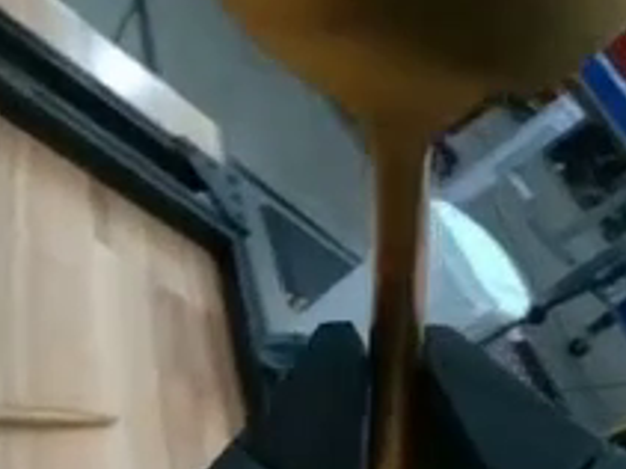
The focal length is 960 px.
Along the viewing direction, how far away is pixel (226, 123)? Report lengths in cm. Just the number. 348.8
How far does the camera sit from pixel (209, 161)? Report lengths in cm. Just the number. 67.3
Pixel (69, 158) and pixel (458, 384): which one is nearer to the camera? pixel (458, 384)
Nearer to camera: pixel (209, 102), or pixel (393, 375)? pixel (393, 375)
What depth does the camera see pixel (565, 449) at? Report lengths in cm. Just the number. 7.4
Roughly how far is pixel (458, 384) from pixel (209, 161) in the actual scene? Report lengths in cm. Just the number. 59.4
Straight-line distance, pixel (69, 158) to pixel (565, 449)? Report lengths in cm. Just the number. 52.0
